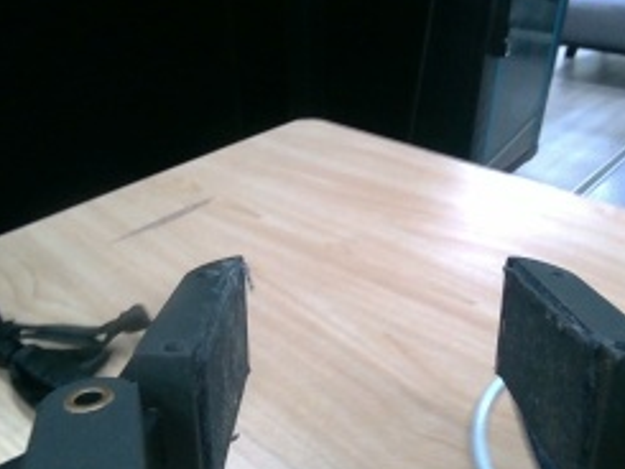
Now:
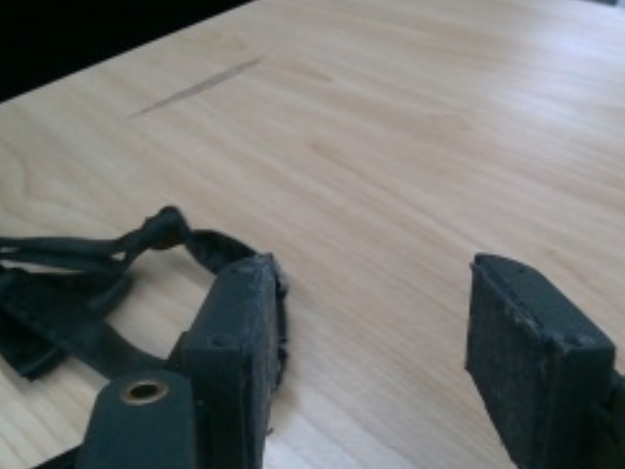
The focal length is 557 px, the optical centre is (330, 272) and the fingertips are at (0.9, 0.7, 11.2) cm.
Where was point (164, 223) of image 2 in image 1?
[133, 315]
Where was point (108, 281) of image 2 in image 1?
[94, 352]
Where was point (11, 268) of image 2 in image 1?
[28, 345]
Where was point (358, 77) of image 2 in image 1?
[279, 214]
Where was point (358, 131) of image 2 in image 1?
[273, 254]
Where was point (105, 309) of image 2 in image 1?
[92, 370]
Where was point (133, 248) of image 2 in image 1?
[112, 331]
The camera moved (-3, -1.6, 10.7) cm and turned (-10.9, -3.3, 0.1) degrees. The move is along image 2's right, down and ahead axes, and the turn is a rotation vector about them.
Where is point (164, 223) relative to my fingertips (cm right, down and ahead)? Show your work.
Same point in image 1: (133, 315)
Lens distortion: small, but there's too little parallax to triangulate reliably
Depth by eye ≈ 18.8 cm
Right of the camera = (x − centre x) × depth ÷ focal length = (164 − 330) × 18.8 ÷ 557 = -5.6 cm
Down from the camera = (y − centre y) × depth ÷ focal length = (223 − 272) × 18.8 ÷ 557 = -1.7 cm
Offset = (right, down, depth) − fingertips = (-5.6, -1.7, 18.8) − (0.9, 0.7, 11.2) = (-6.5, -2.4, 7.6) cm
Between the fingers? no
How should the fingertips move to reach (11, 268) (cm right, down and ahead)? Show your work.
Same point in image 1: (28, 345)
Lens distortion: small
Corrected for the turn = (28, 345) rotated by (10.9, 3.3, -0.1) degrees = (70, 238)
Shift in x = 70 − 11 = 59 px
Pixels from centre = 70 − 330 = -260 px
Depth = (focal length × move right − pixels from centre × move ahead) ÷ shift = (557 × (-3) − (-260) × 10.7) ÷ 59 = (-1671 − (-2782)) ÷ 59 = 1111 ÷ 59 = 18.8 cm
Right of the camera = (x − centre x) × depth ÷ focal length = (11 − 330) × 18.8 ÷ 557 = -10.8 cm
Down from the camera = (y − centre y) × depth ÷ focal length = (268 − 272) × 18.8 ÷ 557 = -0.1 cm
Offset = (right, down, depth) − fingertips = (-10.8, -0.1, 18.8) − (0.9, 0.7, 11.2) = (-11.7, -0.8, 7.6) cm
Between the fingers? no
